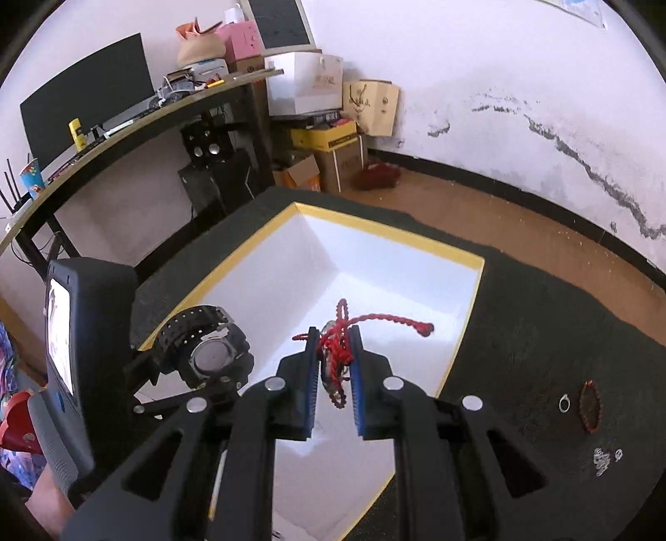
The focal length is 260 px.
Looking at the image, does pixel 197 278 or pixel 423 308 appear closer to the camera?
pixel 423 308

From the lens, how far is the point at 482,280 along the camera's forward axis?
0.327 metres

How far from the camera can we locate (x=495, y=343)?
0.258m

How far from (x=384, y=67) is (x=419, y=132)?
460 millimetres

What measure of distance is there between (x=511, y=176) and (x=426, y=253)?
4.426 feet

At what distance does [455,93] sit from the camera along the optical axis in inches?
39.31

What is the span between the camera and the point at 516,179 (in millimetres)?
1092

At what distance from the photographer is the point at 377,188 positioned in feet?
4.589

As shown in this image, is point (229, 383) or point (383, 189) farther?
point (383, 189)

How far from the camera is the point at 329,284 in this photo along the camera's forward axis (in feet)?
1.165

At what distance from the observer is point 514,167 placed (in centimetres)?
105.9

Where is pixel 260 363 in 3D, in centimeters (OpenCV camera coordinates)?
(-8.8, 11.0, 28.4)

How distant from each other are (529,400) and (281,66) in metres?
1.412

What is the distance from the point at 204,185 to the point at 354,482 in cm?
113.9

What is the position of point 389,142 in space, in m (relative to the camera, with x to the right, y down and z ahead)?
(0.361, -0.844, 1.475)

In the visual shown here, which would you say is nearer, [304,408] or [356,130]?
[304,408]

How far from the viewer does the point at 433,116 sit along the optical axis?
1176 mm

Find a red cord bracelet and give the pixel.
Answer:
[339,339]
